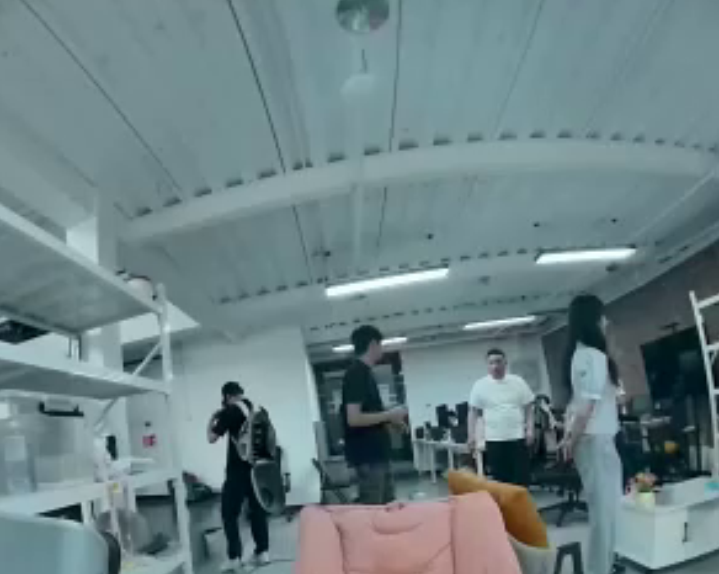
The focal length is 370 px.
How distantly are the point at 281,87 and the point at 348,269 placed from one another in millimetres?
2572

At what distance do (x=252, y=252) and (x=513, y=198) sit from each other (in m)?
2.441

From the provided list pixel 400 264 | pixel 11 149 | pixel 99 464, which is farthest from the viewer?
pixel 400 264

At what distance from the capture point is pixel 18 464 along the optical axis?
0.623 metres

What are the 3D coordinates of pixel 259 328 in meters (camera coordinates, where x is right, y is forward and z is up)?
(-1.405, 5.292, -0.568)

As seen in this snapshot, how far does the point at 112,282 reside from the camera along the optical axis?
1319mm

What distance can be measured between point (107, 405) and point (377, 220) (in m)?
2.784

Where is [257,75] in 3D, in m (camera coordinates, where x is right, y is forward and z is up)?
(-0.446, 1.915, 1.126)

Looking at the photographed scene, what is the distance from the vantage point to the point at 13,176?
152.5 cm

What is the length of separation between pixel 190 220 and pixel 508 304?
533.7cm

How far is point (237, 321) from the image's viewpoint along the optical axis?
4.823 metres

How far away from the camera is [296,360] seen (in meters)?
5.193

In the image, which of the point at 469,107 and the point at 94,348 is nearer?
the point at 94,348

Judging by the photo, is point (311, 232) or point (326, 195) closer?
point (326, 195)

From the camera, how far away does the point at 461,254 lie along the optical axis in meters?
4.691

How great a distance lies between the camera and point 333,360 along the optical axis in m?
5.759

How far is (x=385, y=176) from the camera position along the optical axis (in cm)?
273.9

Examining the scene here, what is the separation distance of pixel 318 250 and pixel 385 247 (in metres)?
0.719

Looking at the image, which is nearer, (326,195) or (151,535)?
(151,535)

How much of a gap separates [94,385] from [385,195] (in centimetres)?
267.2

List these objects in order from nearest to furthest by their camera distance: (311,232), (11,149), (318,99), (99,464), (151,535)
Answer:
(99,464), (151,535), (11,149), (318,99), (311,232)

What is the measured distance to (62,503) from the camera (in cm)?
67.6

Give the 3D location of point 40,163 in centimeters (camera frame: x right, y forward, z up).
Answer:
(-165.6, 163.8, 84.5)
